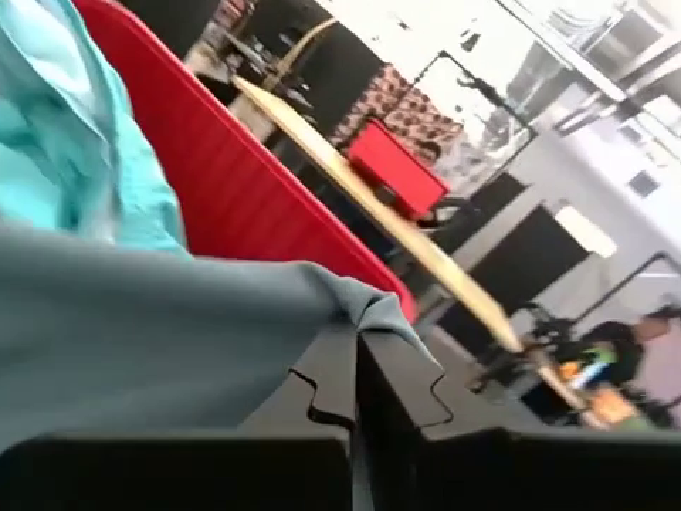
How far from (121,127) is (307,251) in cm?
25.5

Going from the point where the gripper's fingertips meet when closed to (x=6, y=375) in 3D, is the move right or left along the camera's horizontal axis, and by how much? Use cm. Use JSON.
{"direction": "left", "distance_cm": 11.2}

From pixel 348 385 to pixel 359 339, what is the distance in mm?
21

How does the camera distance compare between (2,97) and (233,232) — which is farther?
(233,232)

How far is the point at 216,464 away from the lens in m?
0.03

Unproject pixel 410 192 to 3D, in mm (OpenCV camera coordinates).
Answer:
(365, -333, 2459)

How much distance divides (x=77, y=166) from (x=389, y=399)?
0.39m

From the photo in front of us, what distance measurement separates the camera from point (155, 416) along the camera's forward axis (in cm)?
14.3

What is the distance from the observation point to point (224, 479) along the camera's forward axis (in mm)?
34

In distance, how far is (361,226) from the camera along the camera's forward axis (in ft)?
7.65

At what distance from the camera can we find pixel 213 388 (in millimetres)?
143

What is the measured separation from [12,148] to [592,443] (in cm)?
43.6

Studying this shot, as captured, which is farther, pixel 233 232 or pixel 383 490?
pixel 233 232

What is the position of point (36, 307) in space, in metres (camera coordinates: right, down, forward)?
(-0.096, 0.016, 0.138)

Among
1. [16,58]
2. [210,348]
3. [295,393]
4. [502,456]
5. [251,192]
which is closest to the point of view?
[502,456]

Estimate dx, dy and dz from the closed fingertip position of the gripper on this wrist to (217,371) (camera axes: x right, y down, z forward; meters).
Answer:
(-0.041, 0.018, 0.033)

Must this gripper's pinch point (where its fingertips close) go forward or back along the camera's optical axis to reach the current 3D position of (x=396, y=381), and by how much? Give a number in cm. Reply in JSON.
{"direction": "back", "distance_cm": 3.6}

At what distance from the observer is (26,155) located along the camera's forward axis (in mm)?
352

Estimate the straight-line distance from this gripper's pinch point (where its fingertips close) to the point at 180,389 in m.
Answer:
0.07

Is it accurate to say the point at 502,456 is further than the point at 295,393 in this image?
No

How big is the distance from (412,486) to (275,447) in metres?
0.04

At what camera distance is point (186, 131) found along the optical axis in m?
0.57

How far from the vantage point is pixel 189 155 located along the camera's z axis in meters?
0.57

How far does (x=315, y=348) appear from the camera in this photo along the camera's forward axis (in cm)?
8.4

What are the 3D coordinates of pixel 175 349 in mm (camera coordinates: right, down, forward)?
(-52, 30, 142)

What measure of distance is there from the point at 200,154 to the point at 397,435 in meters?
0.56

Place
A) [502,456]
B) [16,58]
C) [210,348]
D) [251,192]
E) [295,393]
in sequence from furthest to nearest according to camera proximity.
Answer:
[251,192] → [16,58] → [210,348] → [295,393] → [502,456]
